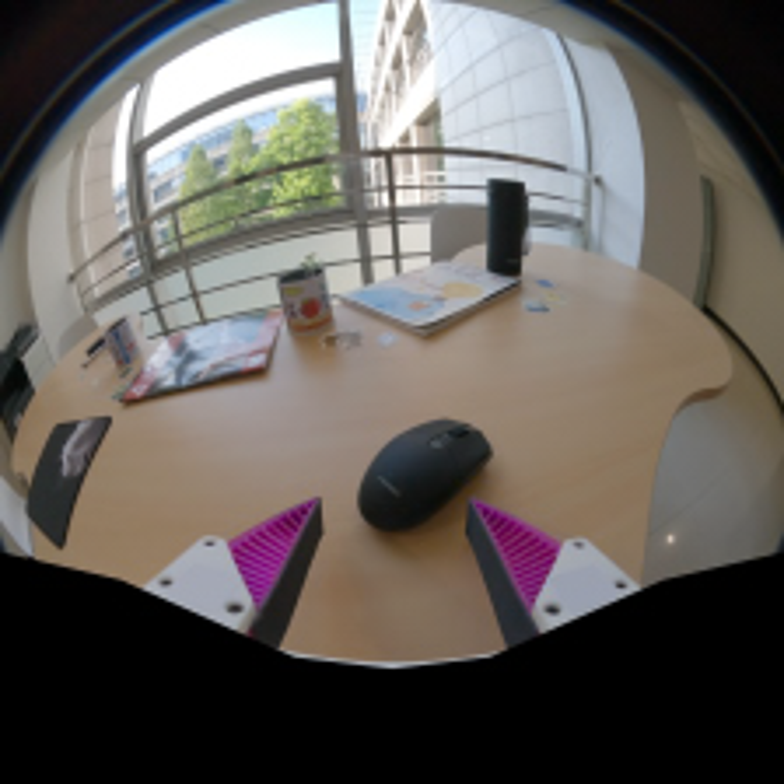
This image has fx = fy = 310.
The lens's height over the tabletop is 199 millimeters.
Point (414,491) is 28 millimeters above the tabletop.
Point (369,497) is 25 millimeters above the tabletop.
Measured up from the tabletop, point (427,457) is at 35 millimeters.
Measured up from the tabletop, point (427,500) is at 22 millimeters.
